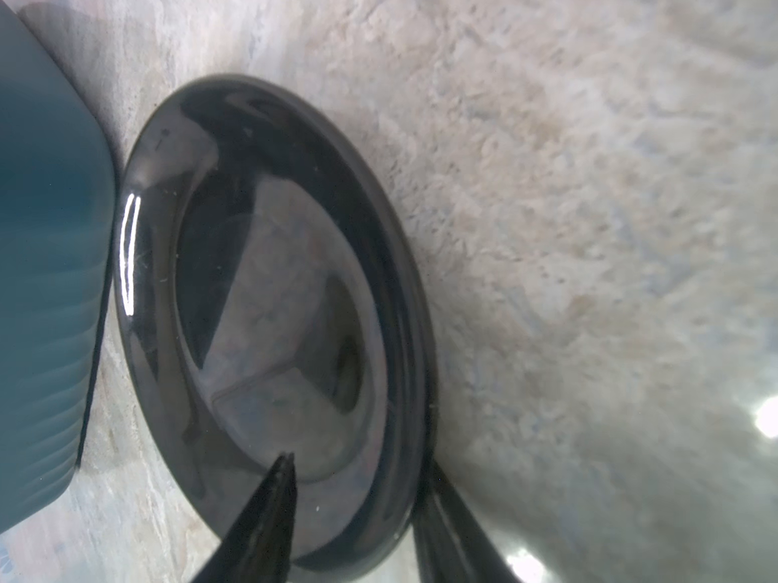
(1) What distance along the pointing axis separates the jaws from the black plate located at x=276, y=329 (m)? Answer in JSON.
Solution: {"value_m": 0.032}
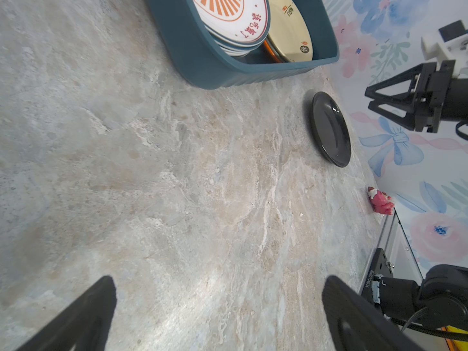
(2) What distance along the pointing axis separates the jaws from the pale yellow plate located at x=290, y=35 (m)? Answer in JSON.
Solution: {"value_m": 0.398}
